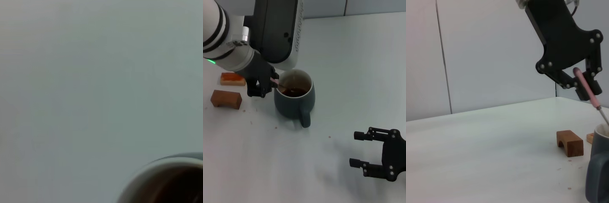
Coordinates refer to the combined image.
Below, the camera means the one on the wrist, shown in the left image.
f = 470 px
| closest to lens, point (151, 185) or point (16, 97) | point (151, 185) |
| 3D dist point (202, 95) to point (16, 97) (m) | 0.15 |
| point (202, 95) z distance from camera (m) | 0.33 |
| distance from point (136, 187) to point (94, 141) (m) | 0.10 |
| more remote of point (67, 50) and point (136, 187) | point (67, 50) |
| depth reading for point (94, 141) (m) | 0.36 |
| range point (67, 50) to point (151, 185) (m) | 0.15 |
